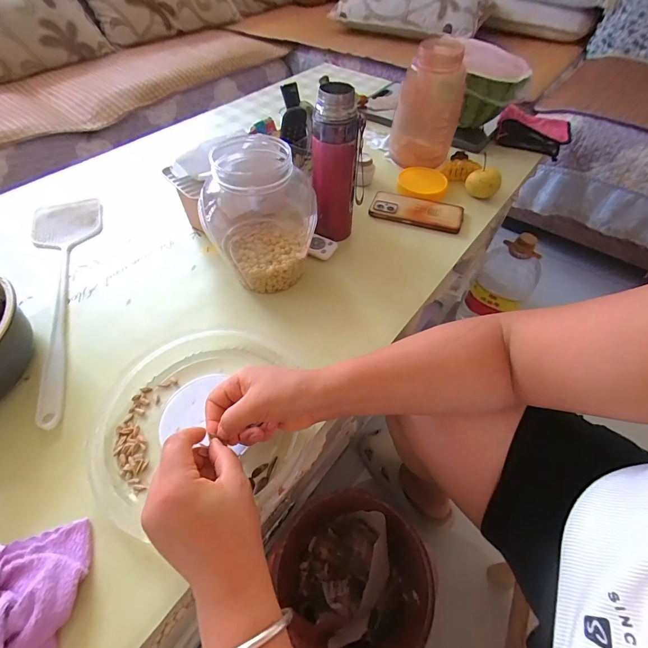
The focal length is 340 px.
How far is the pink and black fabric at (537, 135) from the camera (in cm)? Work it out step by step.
Edge pixels: (497, 121), (569, 143)
True size parallel to the image plane ≈ 18.0 cm
Size in pixels = √((569 − 497)² + (143 − 121)²) = 75 px
Distance from the camera = focal length × true size ÷ size in pixels = 340 × 18.0 ÷ 75 = 81.6 cm
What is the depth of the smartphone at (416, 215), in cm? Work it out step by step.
Edge pixels: (371, 202), (462, 221)
True size parallel to the image plane ≈ 17.1 cm
Size in pixels = √((462 − 371)² + (221 − 202)²) = 93 px
Distance from the camera = focal length × true size ÷ size in pixels = 340 × 17.1 ÷ 93 = 62.5 cm
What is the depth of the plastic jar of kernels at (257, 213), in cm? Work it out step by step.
Edge pixels: (257, 134), (258, 293)
True size parallel to the image plane ≈ 21.8 cm
Size in pixels = √((258 − 257)² + (293 − 134)²) = 159 px
Distance from the camera = focal length × true size ÷ size in pixels = 340 × 21.8 ÷ 159 = 46.6 cm
